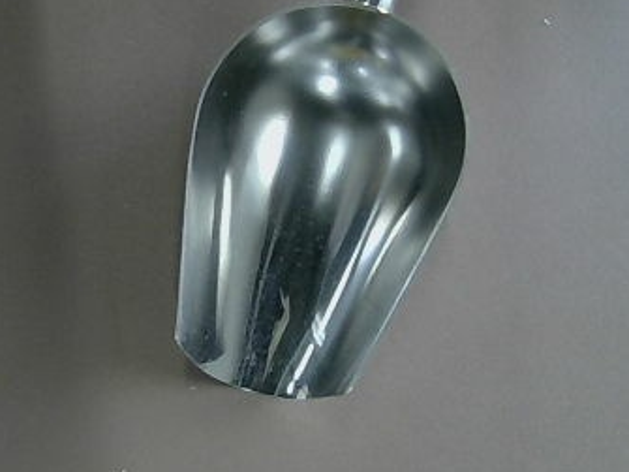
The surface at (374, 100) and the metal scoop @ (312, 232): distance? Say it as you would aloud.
Five centimetres
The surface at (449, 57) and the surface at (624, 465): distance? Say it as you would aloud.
Eighteen centimetres
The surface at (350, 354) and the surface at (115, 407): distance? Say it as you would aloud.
Ten centimetres
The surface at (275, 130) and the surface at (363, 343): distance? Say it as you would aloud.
Nine centimetres
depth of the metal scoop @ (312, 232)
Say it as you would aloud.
Thirty-three centimetres
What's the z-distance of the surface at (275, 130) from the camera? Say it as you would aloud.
Thirty-three centimetres
